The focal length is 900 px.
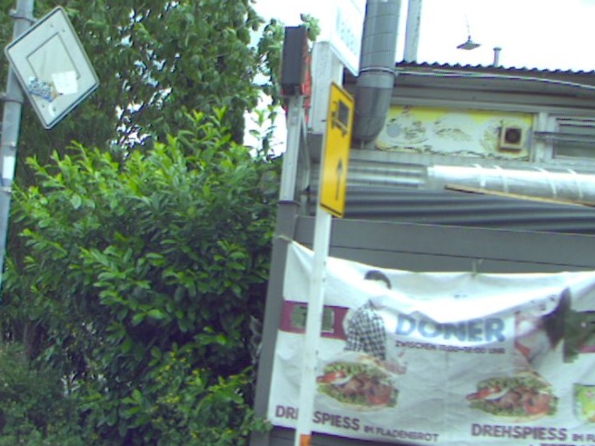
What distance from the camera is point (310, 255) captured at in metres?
5.07

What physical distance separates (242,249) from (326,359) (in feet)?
3.37

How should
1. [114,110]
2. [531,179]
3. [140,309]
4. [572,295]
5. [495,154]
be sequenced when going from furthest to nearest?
[114,110]
[495,154]
[531,179]
[140,309]
[572,295]

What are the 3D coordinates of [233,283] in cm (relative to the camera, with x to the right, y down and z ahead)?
(-40, 36, 559)

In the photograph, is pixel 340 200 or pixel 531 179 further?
pixel 531 179

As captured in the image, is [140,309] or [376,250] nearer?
[376,250]

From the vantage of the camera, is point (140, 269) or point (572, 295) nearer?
point (572, 295)

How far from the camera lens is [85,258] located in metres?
5.46

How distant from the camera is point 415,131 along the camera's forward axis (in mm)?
7218

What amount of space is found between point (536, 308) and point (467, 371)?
1.39 ft

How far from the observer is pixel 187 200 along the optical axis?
5463 mm

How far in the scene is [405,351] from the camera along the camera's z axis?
4.73 m

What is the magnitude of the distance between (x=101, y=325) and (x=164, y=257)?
629 millimetres

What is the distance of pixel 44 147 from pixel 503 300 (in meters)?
5.91

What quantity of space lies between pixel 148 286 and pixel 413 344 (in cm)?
164

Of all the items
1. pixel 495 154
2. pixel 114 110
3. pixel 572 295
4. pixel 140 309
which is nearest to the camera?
pixel 572 295

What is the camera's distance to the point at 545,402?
4.62m

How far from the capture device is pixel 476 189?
20.7 feet

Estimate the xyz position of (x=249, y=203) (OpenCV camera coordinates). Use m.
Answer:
(-0.32, -0.11, 5.81)

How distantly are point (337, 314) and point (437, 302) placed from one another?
1.64 feet

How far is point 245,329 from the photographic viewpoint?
5879mm

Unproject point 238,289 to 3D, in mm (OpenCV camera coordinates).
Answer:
(-362, 389, 5503)

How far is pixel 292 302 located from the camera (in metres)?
5.09
